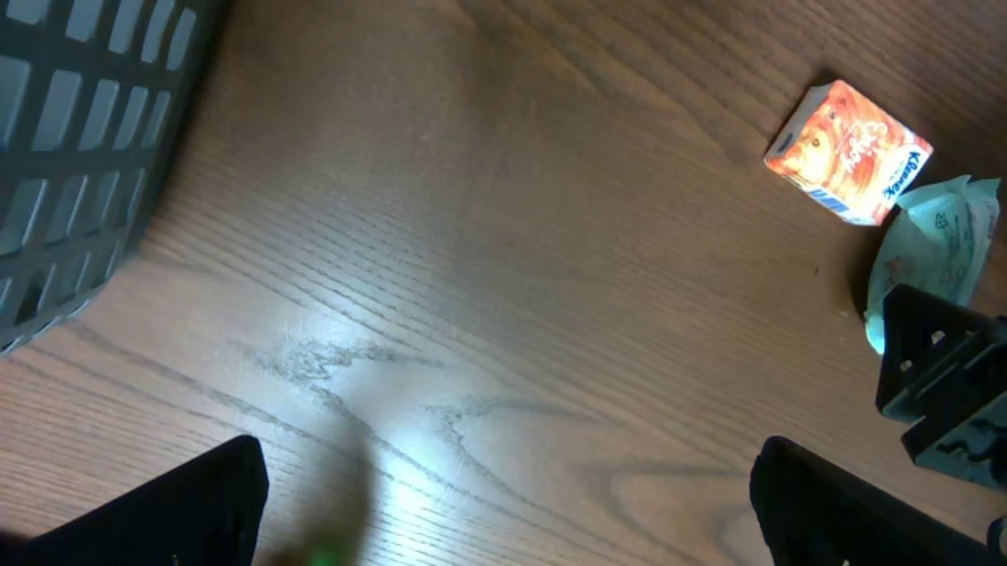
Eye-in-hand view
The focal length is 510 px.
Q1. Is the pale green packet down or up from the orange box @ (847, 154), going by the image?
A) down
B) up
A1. A)

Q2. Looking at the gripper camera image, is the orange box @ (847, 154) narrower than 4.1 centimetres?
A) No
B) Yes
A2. A)

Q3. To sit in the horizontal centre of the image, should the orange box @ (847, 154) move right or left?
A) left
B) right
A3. A)

